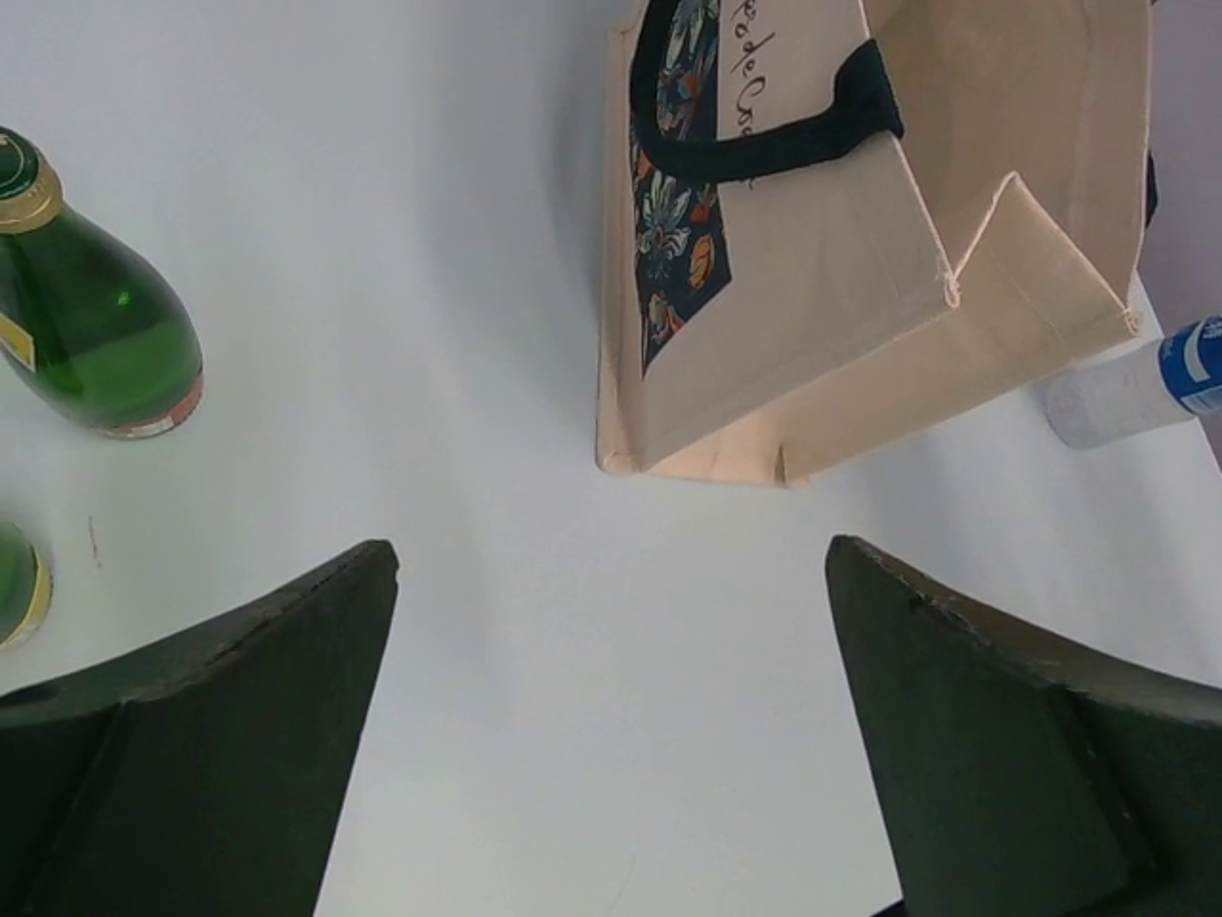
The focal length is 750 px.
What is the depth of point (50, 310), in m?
0.256
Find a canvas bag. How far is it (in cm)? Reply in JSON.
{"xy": [829, 285], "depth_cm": 28.2}
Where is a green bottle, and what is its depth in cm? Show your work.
Pixel: (23, 572)
Opposite edges: (25, 539), (25, 637)
Size in pixels = 637 − 539 = 98 px
True size ≈ 4.2 cm
Depth = focal length × true size / size in pixels = 750 × 4.2 / 98 = 32.1 cm
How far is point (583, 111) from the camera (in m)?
0.515
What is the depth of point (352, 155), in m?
0.443
